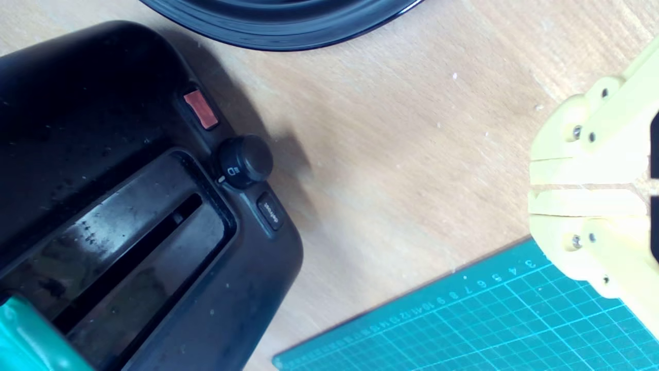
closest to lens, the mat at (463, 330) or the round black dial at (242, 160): the round black dial
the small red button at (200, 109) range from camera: 0.259 meters
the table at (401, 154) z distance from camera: 0.284 meters
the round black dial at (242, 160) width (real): 0.038 meters
